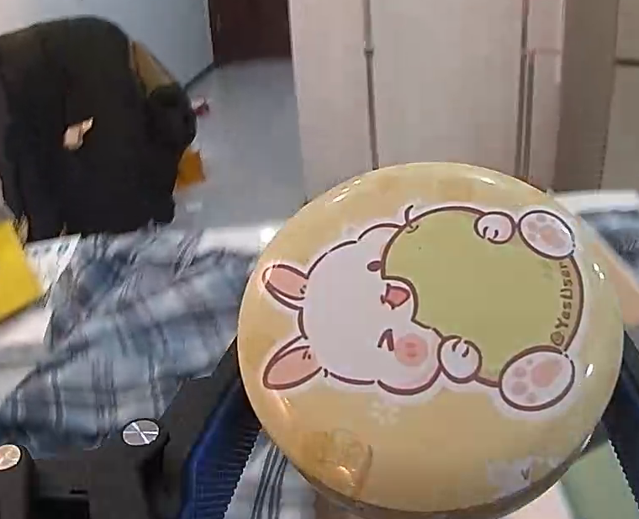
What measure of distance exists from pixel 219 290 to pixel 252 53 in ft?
13.822

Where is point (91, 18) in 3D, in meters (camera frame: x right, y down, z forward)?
(-0.702, -0.654, 1.288)

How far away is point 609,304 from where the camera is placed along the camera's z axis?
72 millimetres

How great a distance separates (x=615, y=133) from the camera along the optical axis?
1.208 metres

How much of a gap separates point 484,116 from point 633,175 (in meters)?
0.593

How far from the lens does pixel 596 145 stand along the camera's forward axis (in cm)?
131.0

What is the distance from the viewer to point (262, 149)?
264.5 cm

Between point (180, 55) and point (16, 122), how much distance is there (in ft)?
8.580

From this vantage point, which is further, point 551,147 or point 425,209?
point 551,147

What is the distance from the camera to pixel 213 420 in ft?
0.275

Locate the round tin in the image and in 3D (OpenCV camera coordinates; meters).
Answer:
[430, 352], at (0.016, 0.014, 0.073)

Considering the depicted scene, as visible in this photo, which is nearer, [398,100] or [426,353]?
[426,353]

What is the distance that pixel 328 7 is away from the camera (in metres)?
1.561

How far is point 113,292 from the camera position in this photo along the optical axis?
17.14 inches

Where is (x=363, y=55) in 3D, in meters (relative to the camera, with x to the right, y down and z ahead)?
(0.132, -0.676, 1.630)

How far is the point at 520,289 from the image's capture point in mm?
74

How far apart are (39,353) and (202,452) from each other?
1.240 ft
